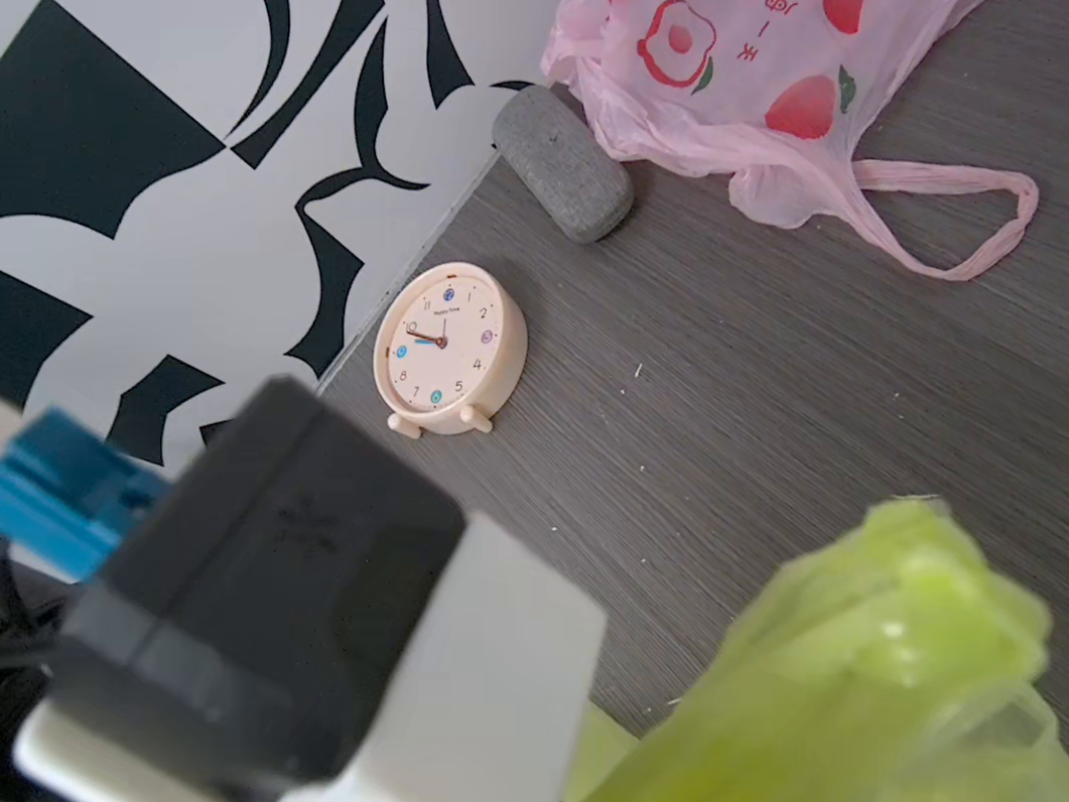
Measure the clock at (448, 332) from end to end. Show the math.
True size ≈ 13.1 cm
Endpoints: (442, 264), (457, 433)
Apparent size = √((457 - 442)² + (433 - 264)²) = 170 px
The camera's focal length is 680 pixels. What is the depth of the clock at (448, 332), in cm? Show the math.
Distance = focal length × true size / apparent size = 680 × 13.1 / 170 = 52.4 cm
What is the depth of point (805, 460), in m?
0.402
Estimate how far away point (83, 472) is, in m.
0.074
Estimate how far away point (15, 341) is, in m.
0.498
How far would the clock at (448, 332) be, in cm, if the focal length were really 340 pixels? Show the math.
Distance = focal length × true size / apparent size = 340 × 13.1 / 170 = 26.2 cm
